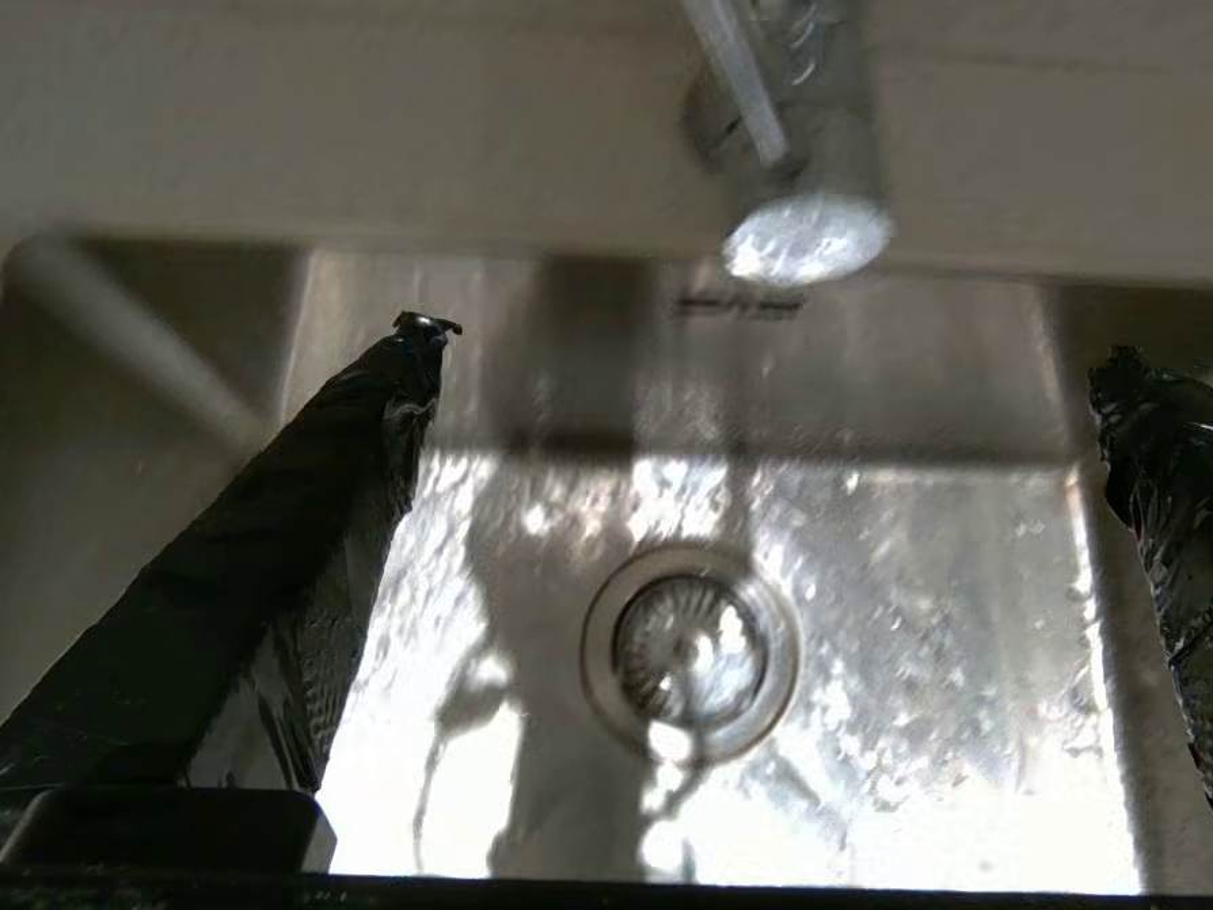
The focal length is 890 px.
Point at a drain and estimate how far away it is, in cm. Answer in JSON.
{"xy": [688, 634], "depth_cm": 47.2}
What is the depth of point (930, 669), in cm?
47.5
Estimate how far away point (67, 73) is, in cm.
30.8
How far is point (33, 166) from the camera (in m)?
0.30
